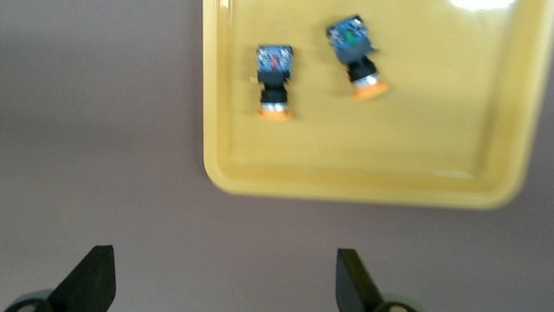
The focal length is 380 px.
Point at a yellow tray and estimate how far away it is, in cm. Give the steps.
Location: (231, 57)
Edge pixels: (203, 67), (547, 74)
Span in the image = √((547 − 203)² + (74 − 67)²) = 344 px
Physical span ≈ 34.1 cm
Depth = focal length × physical span ÷ span in the image = 380 × 34.1 ÷ 344 = 37.7 cm
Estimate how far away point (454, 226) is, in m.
0.439
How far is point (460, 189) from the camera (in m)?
0.414
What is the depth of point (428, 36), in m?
0.391
